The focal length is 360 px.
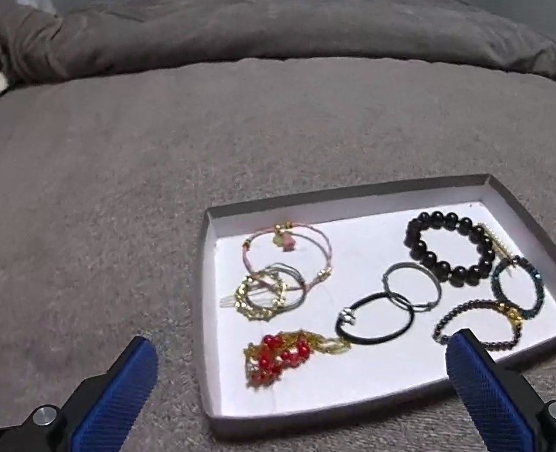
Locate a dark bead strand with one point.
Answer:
(479, 324)

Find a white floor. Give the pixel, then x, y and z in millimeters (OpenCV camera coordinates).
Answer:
(215,318), at (-47, 68, 258)

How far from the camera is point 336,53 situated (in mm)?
726

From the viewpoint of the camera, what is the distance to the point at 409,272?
284mm

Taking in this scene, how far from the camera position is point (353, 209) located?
0.332m

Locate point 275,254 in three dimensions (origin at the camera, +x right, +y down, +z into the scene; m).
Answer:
(-0.002, 0.024, 0.308)

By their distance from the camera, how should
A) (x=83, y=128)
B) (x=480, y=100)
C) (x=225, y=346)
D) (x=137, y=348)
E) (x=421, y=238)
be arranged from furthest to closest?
(x=480, y=100) > (x=83, y=128) > (x=421, y=238) > (x=225, y=346) > (x=137, y=348)

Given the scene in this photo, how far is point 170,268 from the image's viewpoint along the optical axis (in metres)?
0.298

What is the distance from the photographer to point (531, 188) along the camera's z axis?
36.9cm

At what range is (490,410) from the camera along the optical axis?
0.238 ft

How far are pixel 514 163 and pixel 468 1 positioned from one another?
2.332 metres

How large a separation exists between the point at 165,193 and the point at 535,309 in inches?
14.83

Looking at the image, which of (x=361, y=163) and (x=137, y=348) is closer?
(x=137, y=348)

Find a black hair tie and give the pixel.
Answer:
(376, 324)

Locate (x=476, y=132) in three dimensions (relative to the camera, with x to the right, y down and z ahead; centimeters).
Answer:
(30.0, -14.5, 47.7)

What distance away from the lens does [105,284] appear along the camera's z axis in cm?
28.6

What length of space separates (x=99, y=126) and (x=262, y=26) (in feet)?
1.340

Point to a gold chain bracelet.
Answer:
(262, 298)

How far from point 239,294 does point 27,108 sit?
719 millimetres

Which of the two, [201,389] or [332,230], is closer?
[201,389]

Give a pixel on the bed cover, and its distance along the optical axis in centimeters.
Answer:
(127,178), 40.8 centimeters

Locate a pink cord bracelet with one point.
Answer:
(287,243)

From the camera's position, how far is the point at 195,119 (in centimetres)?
51.6
